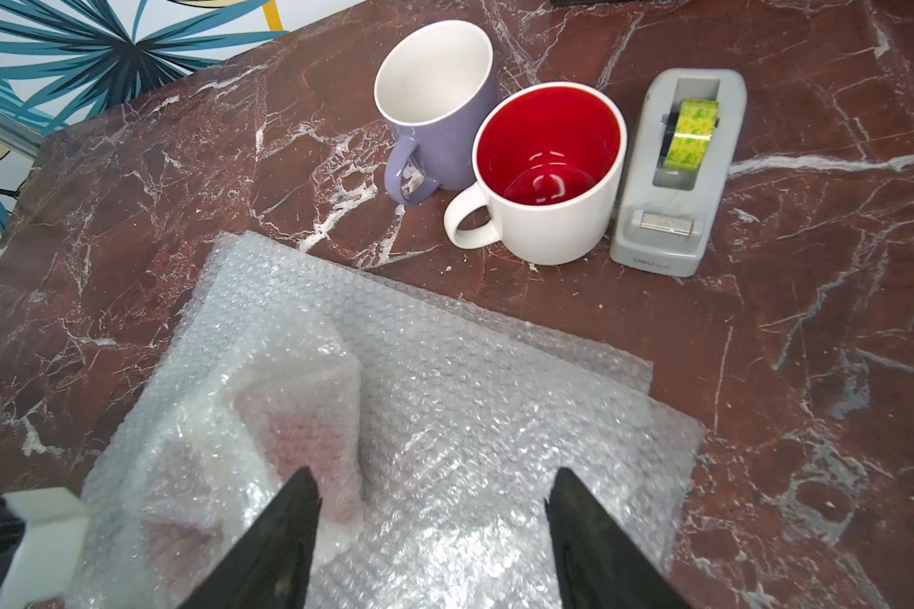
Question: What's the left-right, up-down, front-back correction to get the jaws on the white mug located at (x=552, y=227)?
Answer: right 2.8 in / up 0.5 in / forward 5.8 in

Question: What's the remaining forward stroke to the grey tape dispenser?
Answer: 6.8 in

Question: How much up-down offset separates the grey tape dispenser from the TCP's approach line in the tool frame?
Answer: up 1.3 in

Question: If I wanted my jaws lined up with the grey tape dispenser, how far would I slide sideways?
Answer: right 5.9 in

